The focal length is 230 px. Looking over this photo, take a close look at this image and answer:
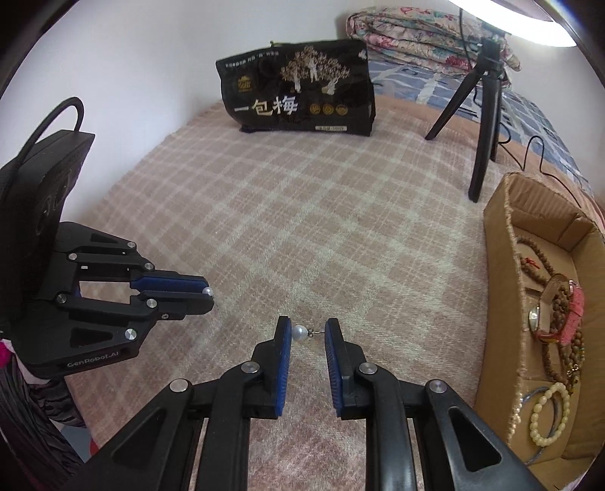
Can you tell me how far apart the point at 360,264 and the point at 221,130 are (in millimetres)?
376

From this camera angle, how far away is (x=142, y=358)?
0.168 m

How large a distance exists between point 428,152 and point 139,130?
21.87 inches

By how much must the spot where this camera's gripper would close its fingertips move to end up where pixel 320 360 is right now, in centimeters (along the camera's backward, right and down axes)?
(-2.2, 1.0, 3.1)

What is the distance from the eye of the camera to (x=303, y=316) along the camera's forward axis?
0.170 metres

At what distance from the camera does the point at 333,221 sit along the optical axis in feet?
0.700

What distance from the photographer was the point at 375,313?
162 mm

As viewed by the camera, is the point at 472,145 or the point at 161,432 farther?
the point at 472,145

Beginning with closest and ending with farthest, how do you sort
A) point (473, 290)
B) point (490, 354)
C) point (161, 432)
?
point (161, 432)
point (490, 354)
point (473, 290)

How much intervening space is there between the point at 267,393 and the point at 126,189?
1.499 feet

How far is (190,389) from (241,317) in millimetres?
113

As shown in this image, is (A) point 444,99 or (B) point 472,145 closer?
(B) point 472,145

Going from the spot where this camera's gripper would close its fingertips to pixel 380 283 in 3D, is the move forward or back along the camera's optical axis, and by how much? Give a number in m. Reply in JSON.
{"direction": "forward", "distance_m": 0.045}

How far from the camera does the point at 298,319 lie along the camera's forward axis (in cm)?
16.9

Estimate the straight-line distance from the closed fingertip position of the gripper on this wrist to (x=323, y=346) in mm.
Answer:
37

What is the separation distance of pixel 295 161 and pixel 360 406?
27.5cm

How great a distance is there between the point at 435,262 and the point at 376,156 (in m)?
0.160

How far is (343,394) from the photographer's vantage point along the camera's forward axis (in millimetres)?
67

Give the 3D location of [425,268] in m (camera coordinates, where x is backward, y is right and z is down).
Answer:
(-0.174, 0.100, 0.005)

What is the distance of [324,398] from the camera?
13.7cm

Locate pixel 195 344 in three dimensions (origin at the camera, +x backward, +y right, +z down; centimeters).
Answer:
(-17.0, -9.0, 6.8)

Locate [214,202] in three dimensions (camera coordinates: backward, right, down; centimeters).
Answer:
(-25.5, -10.7, -7.1)

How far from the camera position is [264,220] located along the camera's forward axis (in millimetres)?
228

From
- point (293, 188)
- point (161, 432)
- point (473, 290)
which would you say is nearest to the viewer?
point (161, 432)

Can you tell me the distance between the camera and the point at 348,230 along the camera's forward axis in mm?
205

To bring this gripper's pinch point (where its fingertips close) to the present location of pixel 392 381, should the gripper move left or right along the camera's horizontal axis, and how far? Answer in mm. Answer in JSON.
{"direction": "right", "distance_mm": 28}

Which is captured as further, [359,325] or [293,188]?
[293,188]
